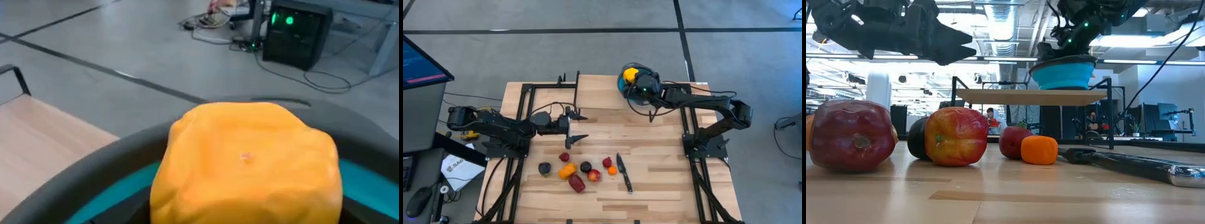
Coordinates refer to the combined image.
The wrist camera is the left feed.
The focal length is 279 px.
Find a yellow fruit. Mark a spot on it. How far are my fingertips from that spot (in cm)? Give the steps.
Where the fingertips would meet: pixel (237, 198), depth: about 10.9 cm
Yellow fruit: pixel (245, 196), depth: about 7.2 cm
Forward = object depth - fingertip depth = 7.2 - 10.9 = -3.7 cm
Right of the fingertips: about -0.1 cm
Down from the fingertips: about -0.7 cm
Total distance = sqrt(forward^2 + right^2 + down^2) = sqrt((-3.7)^2 + (-0.1)^2 + (-0.7)^2) = 3.8 cm
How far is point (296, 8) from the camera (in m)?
2.260
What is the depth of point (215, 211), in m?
0.071
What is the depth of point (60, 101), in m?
1.841
